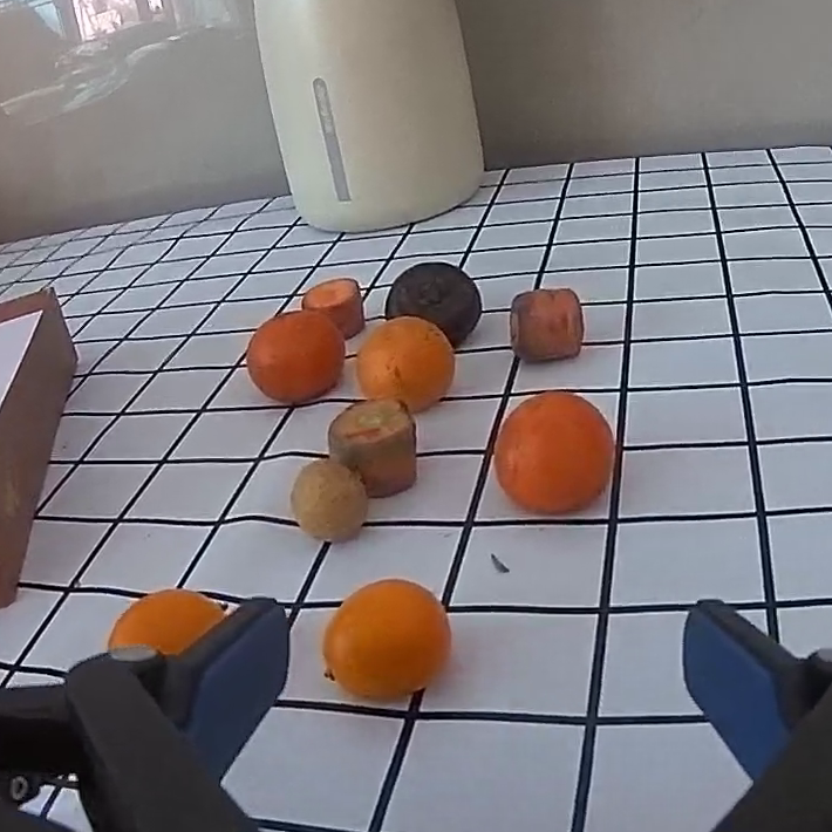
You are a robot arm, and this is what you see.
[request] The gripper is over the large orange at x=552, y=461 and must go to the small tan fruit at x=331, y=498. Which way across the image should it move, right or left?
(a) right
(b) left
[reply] b
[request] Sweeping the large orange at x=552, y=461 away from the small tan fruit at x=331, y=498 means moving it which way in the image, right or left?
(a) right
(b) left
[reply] a
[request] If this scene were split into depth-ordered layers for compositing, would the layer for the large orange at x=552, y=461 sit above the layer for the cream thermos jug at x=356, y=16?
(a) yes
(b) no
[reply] a
